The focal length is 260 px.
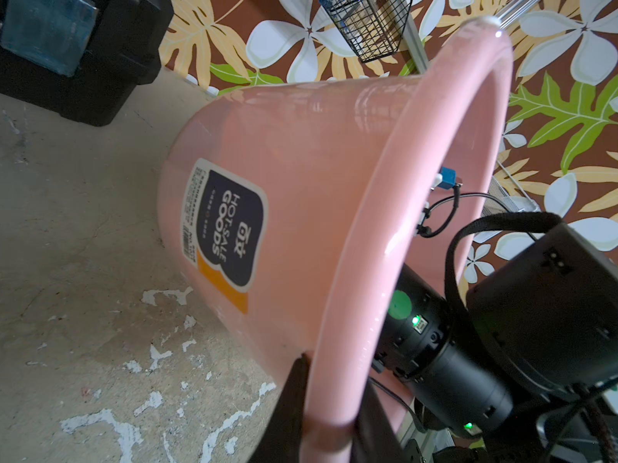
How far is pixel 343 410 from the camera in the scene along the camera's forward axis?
0.064 m

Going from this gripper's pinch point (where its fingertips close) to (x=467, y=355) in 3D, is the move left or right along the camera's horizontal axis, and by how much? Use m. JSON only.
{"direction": "right", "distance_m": 0.082}

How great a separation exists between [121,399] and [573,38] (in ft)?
3.313

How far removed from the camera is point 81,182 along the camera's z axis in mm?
298

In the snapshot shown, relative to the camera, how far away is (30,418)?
20.2 centimetres

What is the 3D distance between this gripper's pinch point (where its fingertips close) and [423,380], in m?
0.080

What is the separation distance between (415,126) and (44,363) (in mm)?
302

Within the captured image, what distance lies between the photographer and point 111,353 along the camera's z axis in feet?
0.819

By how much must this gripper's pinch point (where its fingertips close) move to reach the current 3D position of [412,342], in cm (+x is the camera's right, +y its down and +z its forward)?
(5.0, 0.9, 4.7)

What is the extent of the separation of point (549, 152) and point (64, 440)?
0.876 m

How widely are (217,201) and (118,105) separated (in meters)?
0.297

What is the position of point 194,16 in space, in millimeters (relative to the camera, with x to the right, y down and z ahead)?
(-198, -353, 466)

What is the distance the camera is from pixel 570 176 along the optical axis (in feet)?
1.729

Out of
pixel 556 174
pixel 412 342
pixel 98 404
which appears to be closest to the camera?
pixel 412 342

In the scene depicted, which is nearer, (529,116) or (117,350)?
(117,350)

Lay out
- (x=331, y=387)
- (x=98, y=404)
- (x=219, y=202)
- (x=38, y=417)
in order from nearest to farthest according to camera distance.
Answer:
1. (x=331, y=387)
2. (x=219, y=202)
3. (x=38, y=417)
4. (x=98, y=404)

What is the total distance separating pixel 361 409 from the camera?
0.068m

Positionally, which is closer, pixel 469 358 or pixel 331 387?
pixel 331 387

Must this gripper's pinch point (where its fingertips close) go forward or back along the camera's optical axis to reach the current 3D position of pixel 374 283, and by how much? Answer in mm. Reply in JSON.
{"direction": "back", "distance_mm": 33}

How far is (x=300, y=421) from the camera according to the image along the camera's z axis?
0.067 metres

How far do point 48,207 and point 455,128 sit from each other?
348 mm

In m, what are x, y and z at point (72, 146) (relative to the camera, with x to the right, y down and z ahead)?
(-0.260, -0.088, 0.308)

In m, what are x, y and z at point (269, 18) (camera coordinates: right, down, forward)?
(-0.074, -0.387, 0.505)

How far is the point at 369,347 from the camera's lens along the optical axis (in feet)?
0.211

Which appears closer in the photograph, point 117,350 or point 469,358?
point 469,358

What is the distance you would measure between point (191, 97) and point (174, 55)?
0.085m

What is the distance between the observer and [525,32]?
61.3 centimetres
